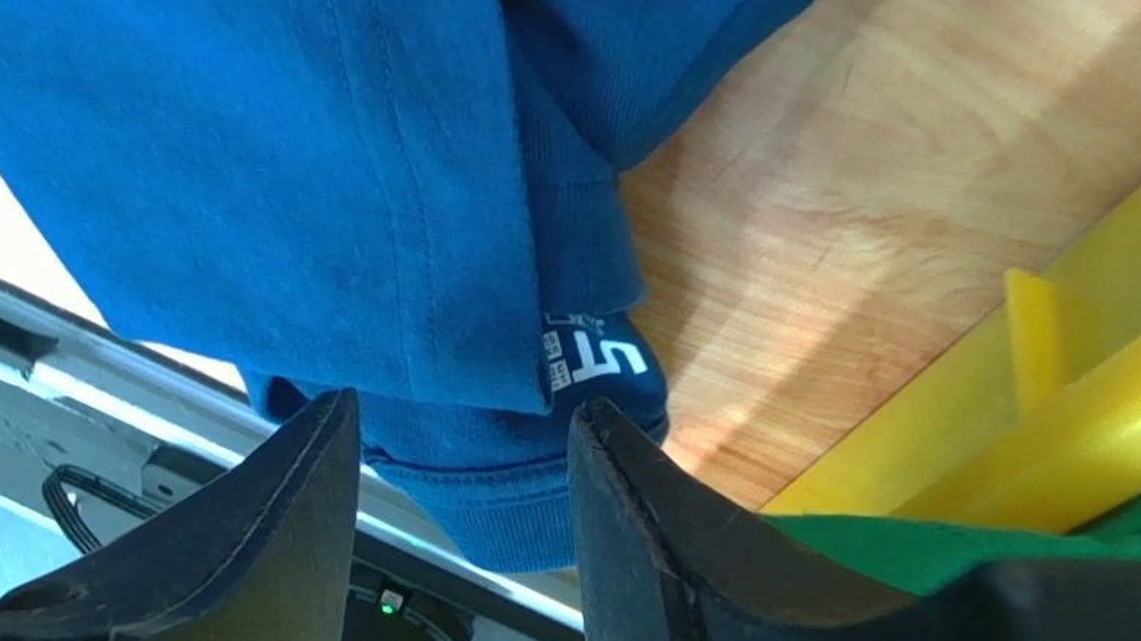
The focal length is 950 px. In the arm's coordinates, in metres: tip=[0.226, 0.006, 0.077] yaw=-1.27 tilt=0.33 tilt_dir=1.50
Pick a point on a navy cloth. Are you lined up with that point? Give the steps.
Navy cloth: pixel (321, 12)
Going straight down, the gripper lands at: (487, 343)
Error right in the image ≈ -0.027 m
Error up in the image ≈ 0.052 m
Image right, in the arm's axes = (cos(yaw), sin(yaw)) = (cos(-1.27), sin(-1.27)) = (0.296, -0.955)
Image up, in the arm's axes = (-sin(yaw), cos(yaw)) = (0.955, 0.296)
Move = error right * image right + error up * image up = -0.027 * (0.296, -0.955) + 0.052 * (0.955, 0.296) = (0.042, 0.041) m
Target = tip + move = (0.226, 0.006) + (0.042, 0.041) = (0.268, 0.047) m
Distance to move = sqrt(0.042^2 + 0.041^2) = 0.059 m
Lined up (within 0.02 m)? 0.059 >= 0.02, so no
